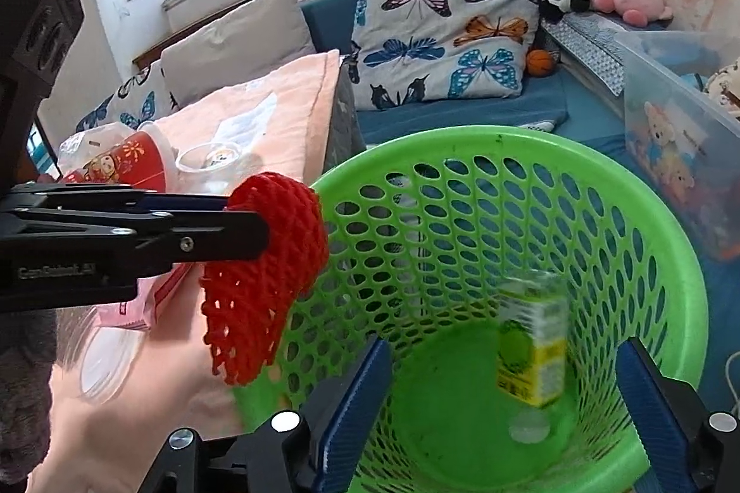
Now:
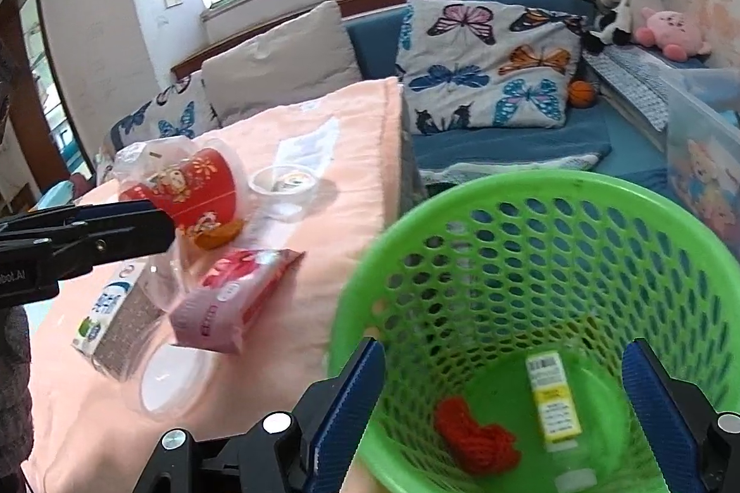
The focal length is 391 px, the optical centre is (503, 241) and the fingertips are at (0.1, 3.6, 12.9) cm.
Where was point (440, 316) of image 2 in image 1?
[363, 288]
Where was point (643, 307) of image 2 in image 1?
[580, 272]
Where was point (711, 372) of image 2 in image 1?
[650, 344]
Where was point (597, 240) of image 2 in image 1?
[524, 201]
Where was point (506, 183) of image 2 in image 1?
[421, 142]
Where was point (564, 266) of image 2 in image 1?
[494, 231]
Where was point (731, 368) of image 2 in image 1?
[667, 339]
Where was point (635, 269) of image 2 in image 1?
[568, 231]
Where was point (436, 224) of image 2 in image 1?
[348, 189]
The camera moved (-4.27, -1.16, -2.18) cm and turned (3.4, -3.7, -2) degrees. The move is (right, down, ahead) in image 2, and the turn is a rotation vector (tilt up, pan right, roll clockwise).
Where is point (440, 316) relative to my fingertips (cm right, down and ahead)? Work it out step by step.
Same point in image 1: (363, 288)
Lens distortion: too large to triangulate
Depth by eye: about 34.3 cm
Right of the camera: about -5.7 cm
Down from the camera: about 6.7 cm
Offset = (right, down, depth) - fingertips = (-5.7, 6.7, 34.3) - (0.1, 3.6, 12.9) = (-5.8, 3.1, 21.4) cm
Would closing now pinch that exact spot? no
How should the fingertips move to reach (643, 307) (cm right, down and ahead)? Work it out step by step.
Same point in image 1: (580, 272)
Lens distortion: too large to triangulate
Depth by eye: about 33.2 cm
Right of the camera: about 12.6 cm
Down from the camera: about 5.9 cm
Offset = (right, down, depth) - fingertips = (12.6, 5.9, 33.2) - (0.1, 3.6, 12.9) = (12.5, 2.3, 20.3) cm
Would closing now pinch that exact spot? no
